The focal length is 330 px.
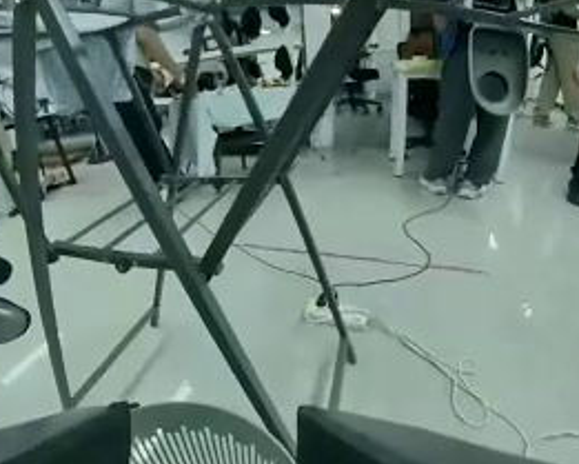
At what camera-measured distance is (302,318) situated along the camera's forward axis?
109.1cm

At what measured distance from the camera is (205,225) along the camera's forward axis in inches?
71.36

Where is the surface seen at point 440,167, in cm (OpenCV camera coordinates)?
(94.8, -39.9, 206.5)

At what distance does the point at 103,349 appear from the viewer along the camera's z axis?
37.84 inches

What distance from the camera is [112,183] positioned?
2.835m

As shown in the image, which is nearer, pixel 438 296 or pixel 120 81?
pixel 120 81

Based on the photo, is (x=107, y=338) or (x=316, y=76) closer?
(x=316, y=76)

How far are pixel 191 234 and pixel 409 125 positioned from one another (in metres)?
2.394

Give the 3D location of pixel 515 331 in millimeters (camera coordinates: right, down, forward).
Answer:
(743, 309, 997)

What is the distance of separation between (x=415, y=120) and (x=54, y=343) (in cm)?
329.7

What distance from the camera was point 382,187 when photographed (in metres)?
2.267

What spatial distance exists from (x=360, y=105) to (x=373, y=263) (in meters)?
2.760

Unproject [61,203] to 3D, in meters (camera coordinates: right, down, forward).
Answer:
(-1.915, -0.267, 2.400)

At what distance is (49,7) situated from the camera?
226 millimetres

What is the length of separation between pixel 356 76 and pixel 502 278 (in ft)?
9.273

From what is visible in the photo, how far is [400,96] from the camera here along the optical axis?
2.216 metres

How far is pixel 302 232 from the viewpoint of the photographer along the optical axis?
773mm

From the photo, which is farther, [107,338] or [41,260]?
[107,338]

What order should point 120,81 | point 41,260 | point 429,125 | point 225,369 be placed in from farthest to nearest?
point 429,125 > point 225,369 > point 120,81 > point 41,260

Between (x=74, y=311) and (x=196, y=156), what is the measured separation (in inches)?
47.92

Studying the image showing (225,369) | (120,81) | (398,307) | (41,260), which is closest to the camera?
(41,260)

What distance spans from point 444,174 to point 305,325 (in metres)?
1.525

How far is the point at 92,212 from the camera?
84.82 inches
